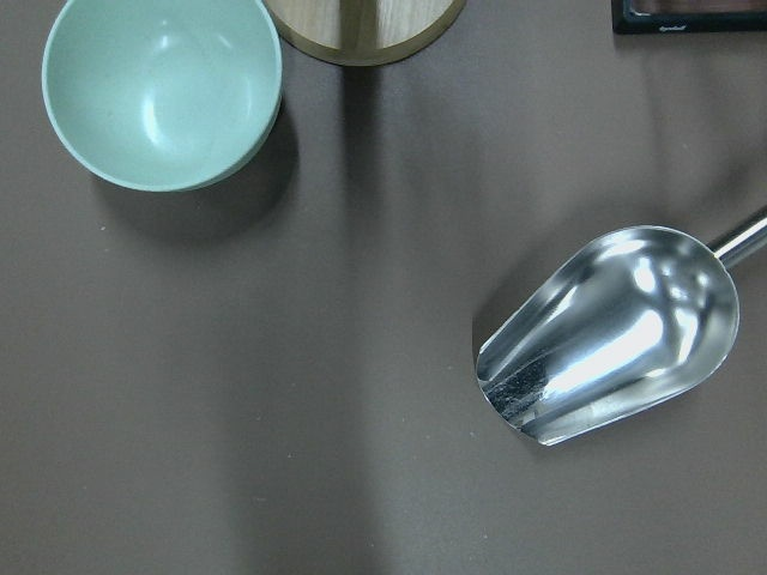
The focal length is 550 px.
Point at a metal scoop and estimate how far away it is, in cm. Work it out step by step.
Location: (632, 322)
Edge pixels: (480, 386), (729, 276)
Size in pixels = sqrt((729 - 480)^2 + (386 - 276)^2) = 272 px
Actual size ≈ 15.1 cm
Distance from the camera = focal length * actual size / size in pixels = 550 * 15.1 / 272 = 30.5 cm
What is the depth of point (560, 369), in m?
0.329
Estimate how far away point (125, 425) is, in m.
0.354
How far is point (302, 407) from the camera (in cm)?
35.0
